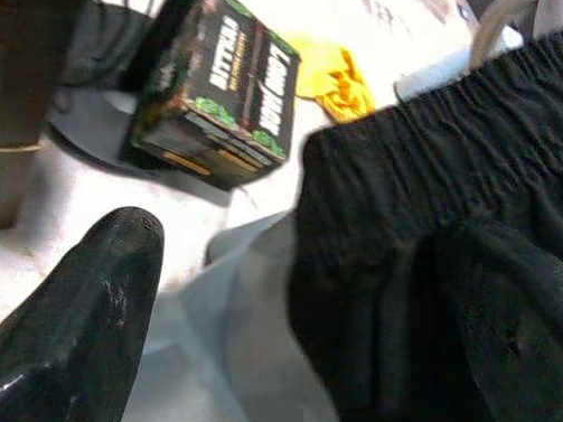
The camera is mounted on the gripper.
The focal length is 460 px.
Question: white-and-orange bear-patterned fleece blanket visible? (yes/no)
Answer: no

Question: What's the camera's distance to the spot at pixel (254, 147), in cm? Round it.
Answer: 68 cm

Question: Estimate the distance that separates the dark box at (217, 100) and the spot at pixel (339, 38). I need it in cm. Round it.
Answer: 64 cm

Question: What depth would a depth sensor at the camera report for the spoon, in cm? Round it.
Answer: This photo doesn't show any spoon.

